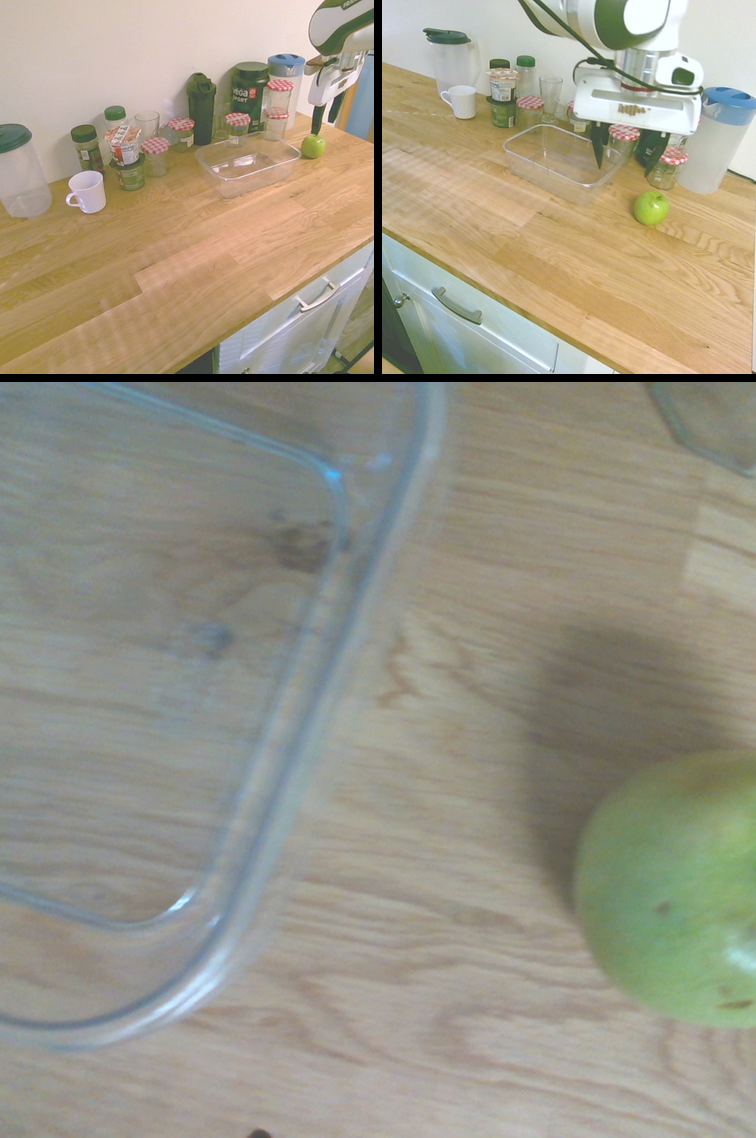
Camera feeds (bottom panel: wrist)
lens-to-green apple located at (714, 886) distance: 24.2 cm
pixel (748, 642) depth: 31.5 cm
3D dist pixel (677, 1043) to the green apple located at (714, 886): 7.7 cm
